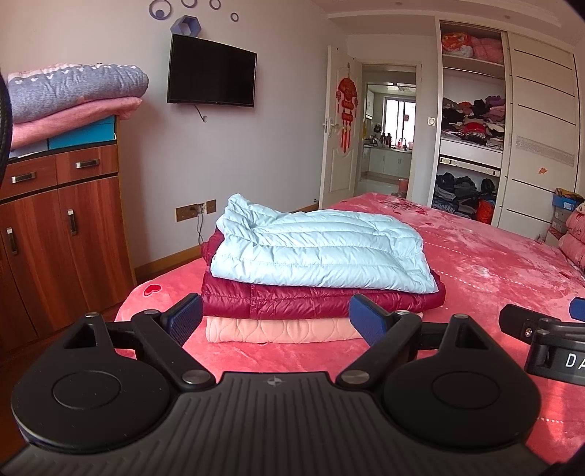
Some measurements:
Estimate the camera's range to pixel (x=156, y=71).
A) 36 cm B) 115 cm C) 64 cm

B

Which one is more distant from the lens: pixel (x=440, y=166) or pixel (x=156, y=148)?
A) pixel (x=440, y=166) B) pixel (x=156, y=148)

A

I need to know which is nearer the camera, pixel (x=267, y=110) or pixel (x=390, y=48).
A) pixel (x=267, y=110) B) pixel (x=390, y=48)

A

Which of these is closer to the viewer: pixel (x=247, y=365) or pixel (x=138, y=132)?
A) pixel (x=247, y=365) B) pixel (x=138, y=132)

A

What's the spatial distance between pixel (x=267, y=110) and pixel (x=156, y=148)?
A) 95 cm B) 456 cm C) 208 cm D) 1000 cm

A

